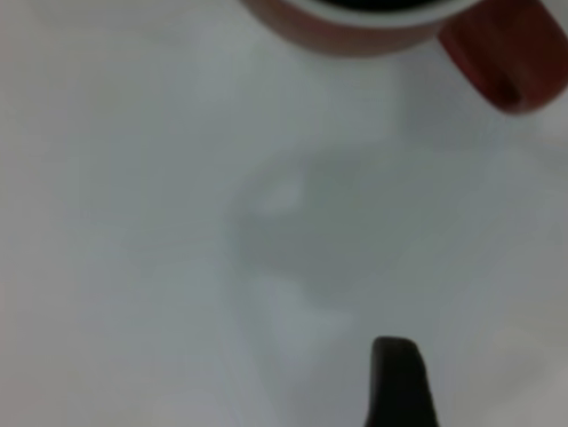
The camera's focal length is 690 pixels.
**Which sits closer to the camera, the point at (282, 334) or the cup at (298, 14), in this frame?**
the cup at (298, 14)

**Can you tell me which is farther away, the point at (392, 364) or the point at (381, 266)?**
the point at (381, 266)

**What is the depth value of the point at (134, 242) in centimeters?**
~26.6 cm

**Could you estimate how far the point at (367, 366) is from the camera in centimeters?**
~27.8 cm

